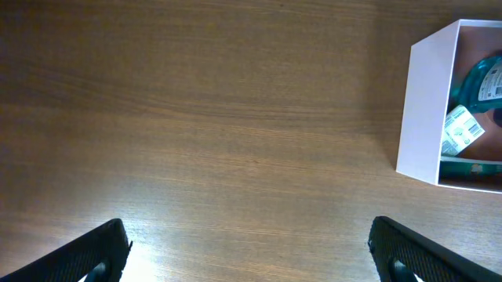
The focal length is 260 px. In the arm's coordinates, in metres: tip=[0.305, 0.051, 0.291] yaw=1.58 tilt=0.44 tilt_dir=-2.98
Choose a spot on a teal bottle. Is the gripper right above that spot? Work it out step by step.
Teal bottle: pixel (478, 95)
Going straight down, the gripper lands at: (265, 159)
Error right in the image ≈ 0.283 m
Error up in the image ≈ 0.091 m
Image right, in the arm's axes = (cos(yaw), sin(yaw)) = (cos(1.58), sin(1.58)) = (-0.009, 1.000)
Image up, in the arm's axes = (-sin(yaw), cos(yaw)) = (-1.000, -0.009)
Move = error right · image right + error up · image up = 0.283 · (-0.009, 1.000) + 0.091 · (-1.000, -0.009) = (-0.094, 0.282) m
Goal = tip + move = (0.305, 0.051) + (-0.094, 0.282) = (0.211, 0.333) m
Distance to move = √((-0.094)² + 0.282²) = 0.297 m
Lined up (within 0.02 m)? 0.297 ≥ 0.02, so no
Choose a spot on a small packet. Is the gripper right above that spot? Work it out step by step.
Small packet: pixel (464, 130)
Going straight down, the gripper lands at: (265, 159)
Error right in the image ≈ 0.275 m
Error up in the image ≈ 0.045 m
Image right, in the arm's axes = (cos(yaw), sin(yaw)) = (cos(1.58), sin(1.58)) = (-0.009, 1.000)
Image up, in the arm's axes = (-sin(yaw), cos(yaw)) = (-1.000, -0.009)
Move = error right · image right + error up · image up = 0.275 · (-0.009, 1.000) + 0.045 · (-1.000, -0.009) = (-0.047, 0.275) m
Goal = tip + move = (0.305, 0.051) + (-0.047, 0.275) = (0.258, 0.326) m
Distance to move = √((-0.047)² + 0.275²) = 0.279 m
Lined up (within 0.02 m)? 0.279 ≥ 0.02, so no
